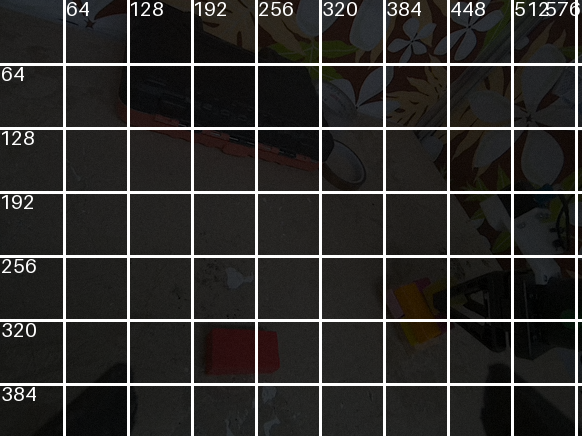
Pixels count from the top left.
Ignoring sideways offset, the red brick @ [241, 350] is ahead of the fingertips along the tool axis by 14.2 cm.
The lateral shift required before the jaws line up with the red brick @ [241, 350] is 5.3 cm left.
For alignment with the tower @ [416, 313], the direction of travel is right.
